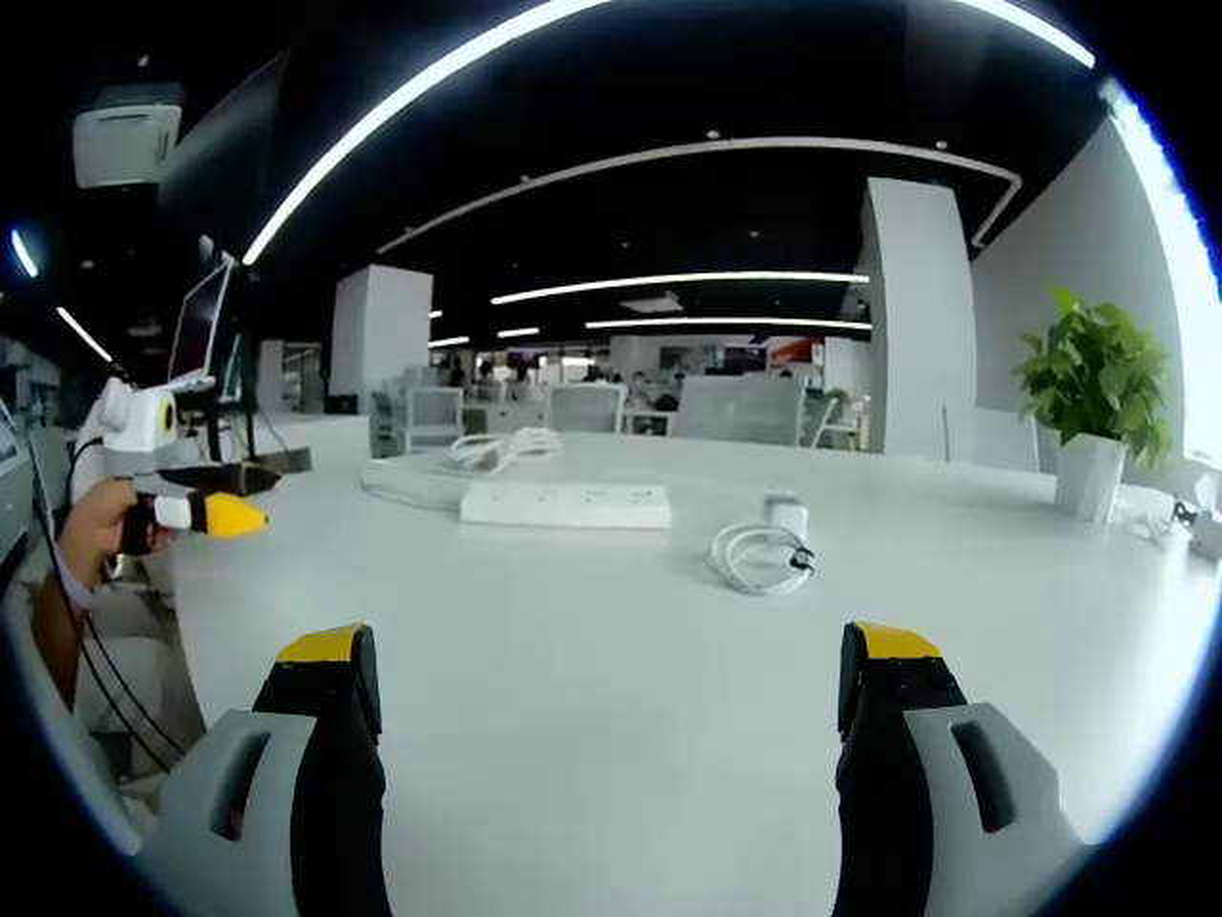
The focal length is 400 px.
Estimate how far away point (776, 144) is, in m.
1.851
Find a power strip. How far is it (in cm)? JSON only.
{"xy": [489, 501], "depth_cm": 38.4}
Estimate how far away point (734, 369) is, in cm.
450.6
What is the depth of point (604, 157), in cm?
241.0
